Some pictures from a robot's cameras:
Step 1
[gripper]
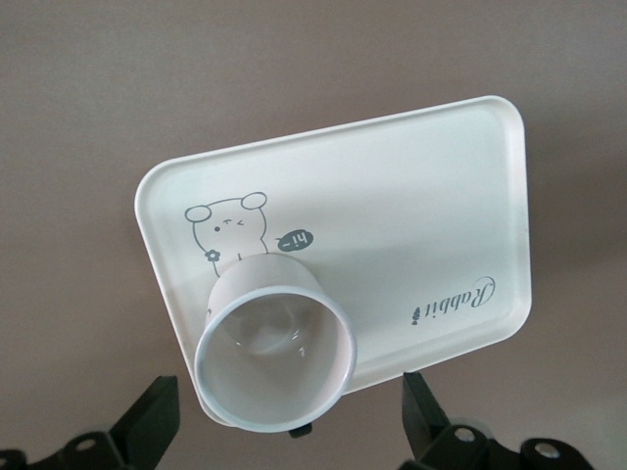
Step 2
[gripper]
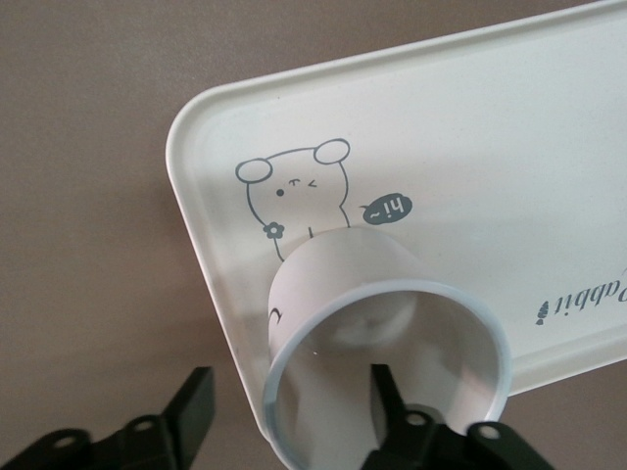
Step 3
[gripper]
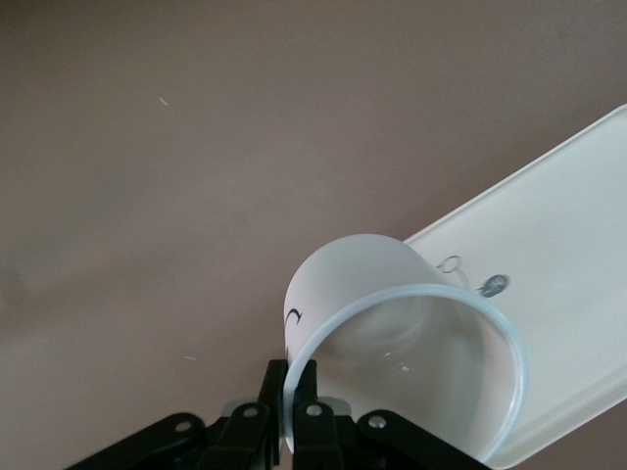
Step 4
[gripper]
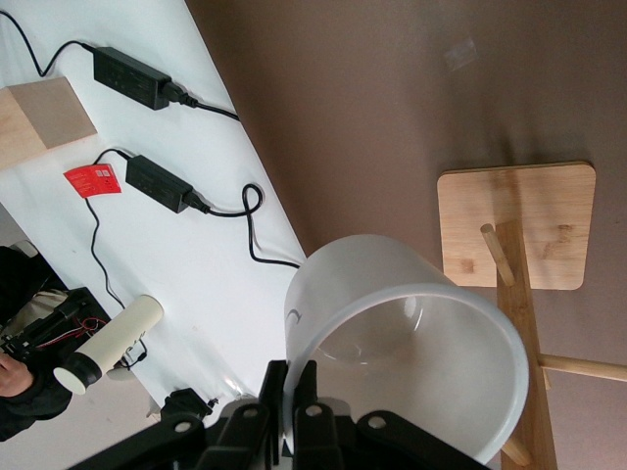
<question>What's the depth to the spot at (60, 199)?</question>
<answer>76.3 cm</answer>
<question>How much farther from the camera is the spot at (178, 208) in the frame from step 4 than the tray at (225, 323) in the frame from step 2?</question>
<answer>40.8 cm</answer>
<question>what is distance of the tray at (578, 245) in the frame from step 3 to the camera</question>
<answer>33.6 cm</answer>
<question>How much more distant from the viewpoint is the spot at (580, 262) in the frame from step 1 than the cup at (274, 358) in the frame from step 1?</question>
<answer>7.6 cm</answer>
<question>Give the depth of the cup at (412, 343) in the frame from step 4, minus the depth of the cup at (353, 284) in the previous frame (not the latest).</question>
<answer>6.9 cm</answer>
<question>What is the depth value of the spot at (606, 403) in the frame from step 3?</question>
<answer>33.3 cm</answer>
